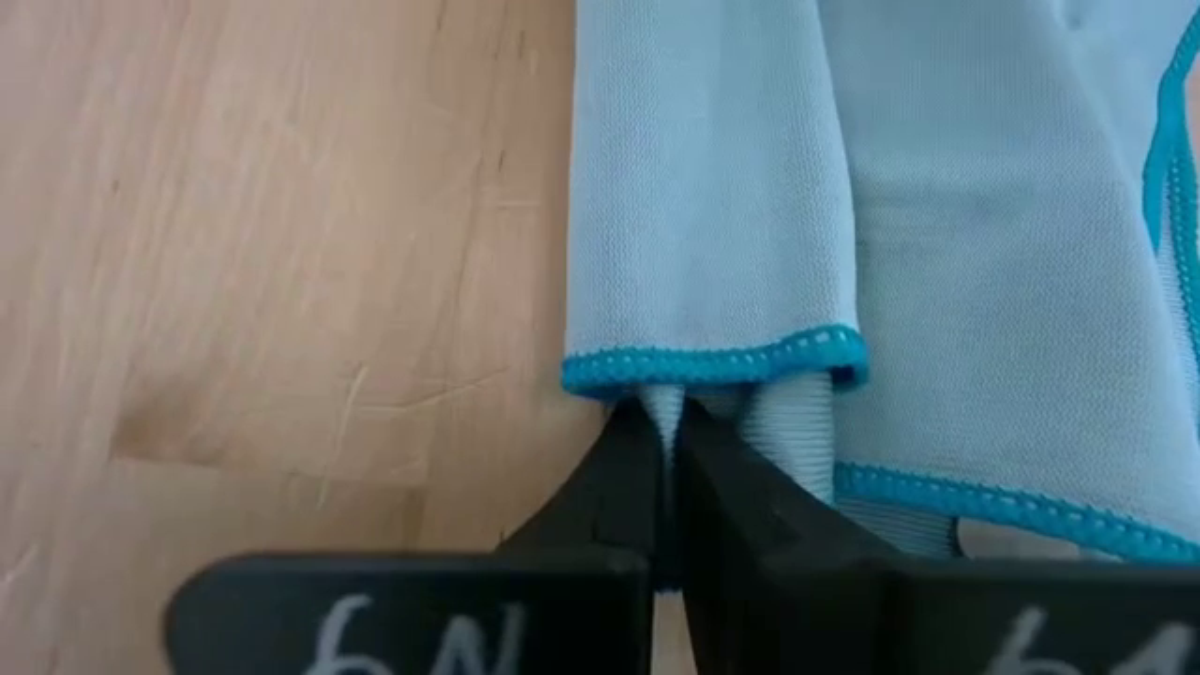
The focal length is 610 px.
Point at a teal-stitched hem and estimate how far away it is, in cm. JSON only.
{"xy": [827, 347], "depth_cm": 9.7}
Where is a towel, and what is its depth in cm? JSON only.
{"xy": [885, 265], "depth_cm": 11.9}
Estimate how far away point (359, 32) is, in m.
0.107
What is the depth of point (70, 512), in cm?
8.8
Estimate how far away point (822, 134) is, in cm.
10.9
